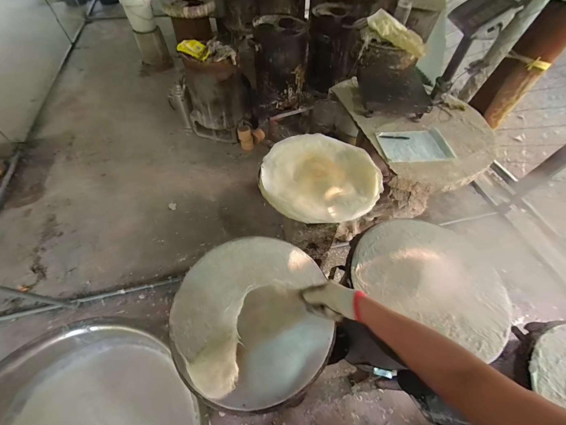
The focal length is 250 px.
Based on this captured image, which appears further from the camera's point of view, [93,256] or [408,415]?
[93,256]

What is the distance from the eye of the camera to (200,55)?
169.6 centimetres

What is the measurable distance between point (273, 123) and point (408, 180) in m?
1.37

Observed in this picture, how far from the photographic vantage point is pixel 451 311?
0.62m

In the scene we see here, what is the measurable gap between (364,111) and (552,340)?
101.2cm

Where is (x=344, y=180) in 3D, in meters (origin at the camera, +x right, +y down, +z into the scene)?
(0.210, -0.109, 0.852)

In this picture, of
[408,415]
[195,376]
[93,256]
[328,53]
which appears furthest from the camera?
[328,53]

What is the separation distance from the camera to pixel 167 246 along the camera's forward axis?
1.57 meters

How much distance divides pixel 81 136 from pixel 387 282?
2.76 meters

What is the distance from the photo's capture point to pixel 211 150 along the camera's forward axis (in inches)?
84.78

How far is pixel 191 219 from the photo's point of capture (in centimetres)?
169.6

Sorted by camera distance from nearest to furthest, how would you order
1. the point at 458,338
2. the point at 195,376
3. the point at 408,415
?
the point at 195,376 → the point at 458,338 → the point at 408,415

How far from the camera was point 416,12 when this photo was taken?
6.337 ft

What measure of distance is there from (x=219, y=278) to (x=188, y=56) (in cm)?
163.9

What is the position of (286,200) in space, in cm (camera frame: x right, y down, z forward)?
(1.0, -3.6, 74.6)

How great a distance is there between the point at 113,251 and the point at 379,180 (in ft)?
5.28

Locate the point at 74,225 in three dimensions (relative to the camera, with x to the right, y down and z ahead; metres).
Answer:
(-1.396, 0.088, 1.673)

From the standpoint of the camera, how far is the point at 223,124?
198.9 centimetres

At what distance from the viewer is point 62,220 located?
1694 mm

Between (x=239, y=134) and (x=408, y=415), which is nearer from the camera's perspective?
(x=408, y=415)

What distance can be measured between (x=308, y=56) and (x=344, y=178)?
169.0cm

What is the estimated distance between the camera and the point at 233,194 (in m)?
1.86

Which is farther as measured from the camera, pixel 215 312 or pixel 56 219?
pixel 56 219
